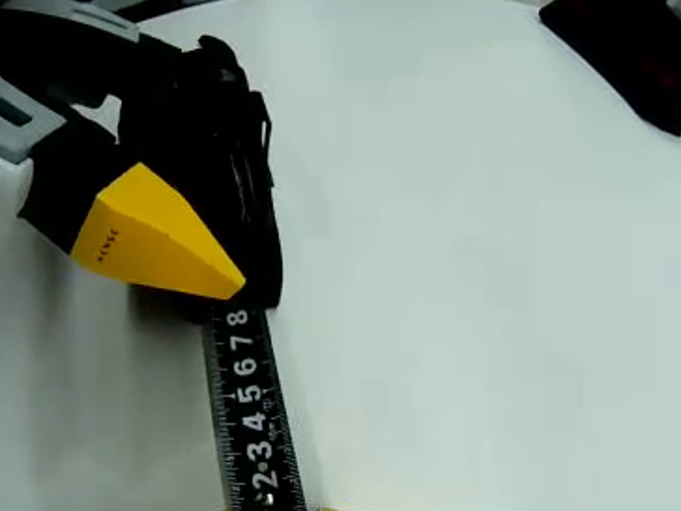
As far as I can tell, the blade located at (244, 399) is 11.4 cm from the camera.
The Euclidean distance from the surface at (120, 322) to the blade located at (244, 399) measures 8.0 cm.
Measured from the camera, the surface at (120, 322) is 15.4 cm away.
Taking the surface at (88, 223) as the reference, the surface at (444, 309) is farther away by 6.4 cm.
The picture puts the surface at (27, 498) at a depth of 10.3 cm.
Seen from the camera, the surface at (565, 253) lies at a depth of 18.5 cm.
